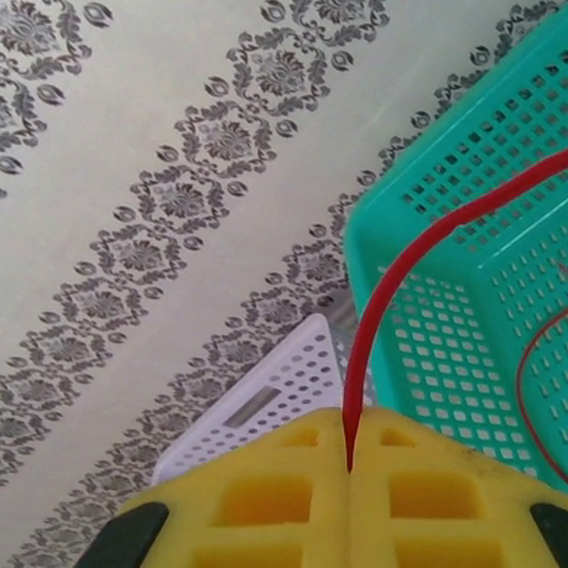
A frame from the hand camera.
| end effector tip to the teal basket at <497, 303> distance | 0.342 meters |
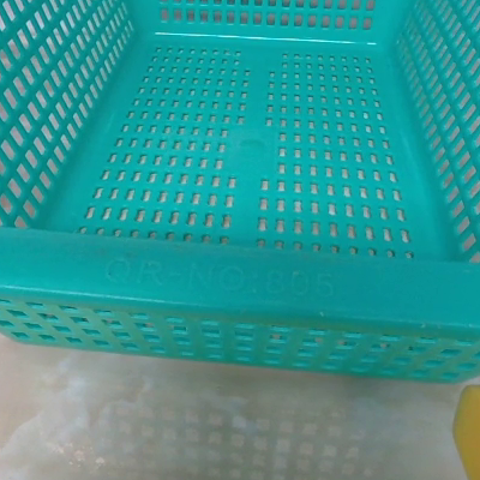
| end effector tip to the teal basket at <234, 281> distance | 0.026 meters |
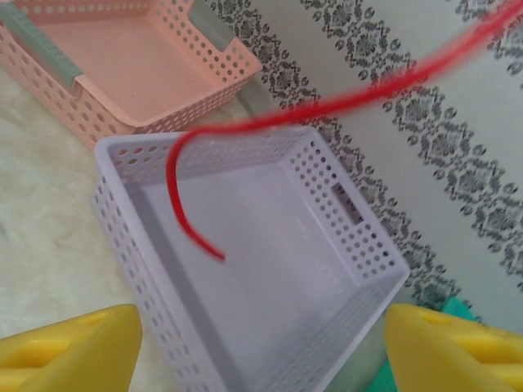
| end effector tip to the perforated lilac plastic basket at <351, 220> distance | 0.404 meters |
